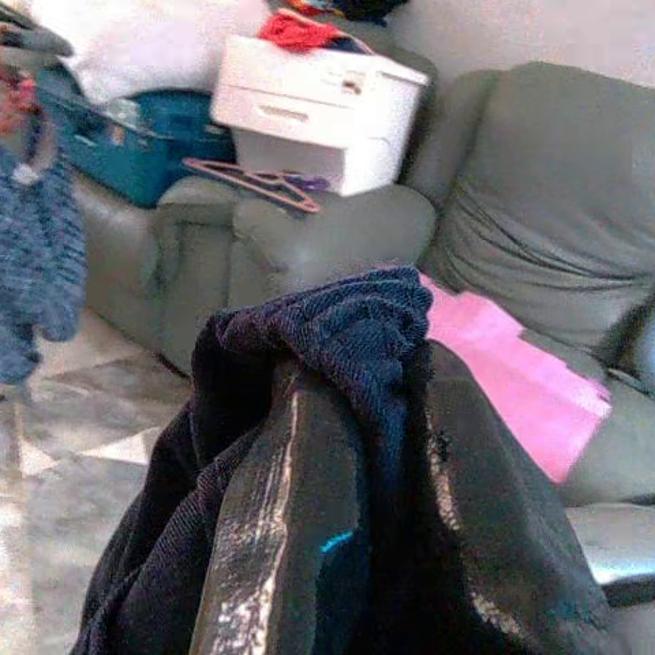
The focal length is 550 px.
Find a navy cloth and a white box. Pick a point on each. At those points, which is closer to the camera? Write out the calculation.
Navy cloth: at (326, 328), depth ≈ 7.4 cm
White box: at (319, 88), depth ≈ 110.8 cm
Compare the depths: 7.4 < 110.8
Closer to the camera: navy cloth
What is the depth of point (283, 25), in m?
1.162
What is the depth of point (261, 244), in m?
1.112
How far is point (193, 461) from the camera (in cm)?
11.3
